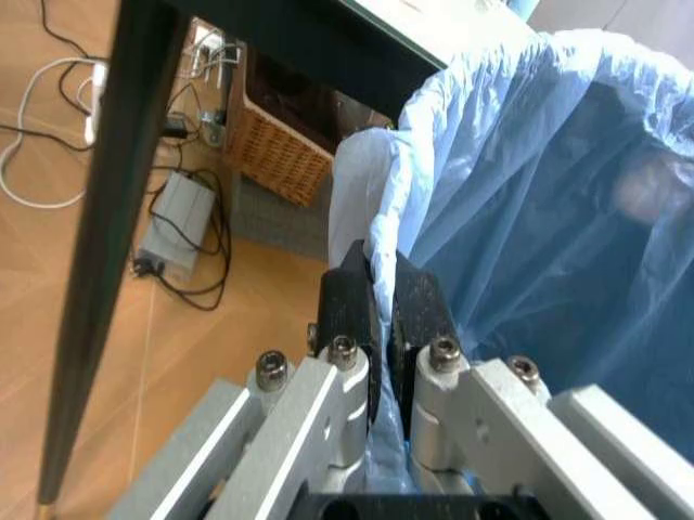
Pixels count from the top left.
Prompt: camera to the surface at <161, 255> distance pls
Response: 35 inches

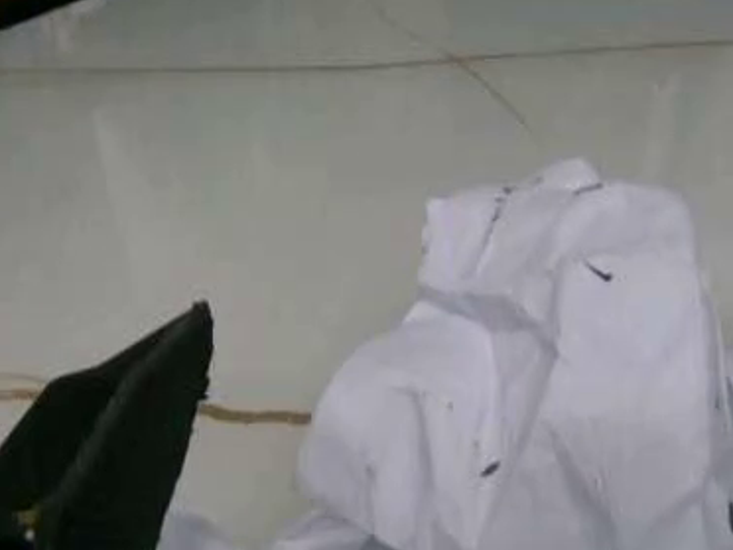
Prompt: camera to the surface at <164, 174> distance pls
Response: 15 inches

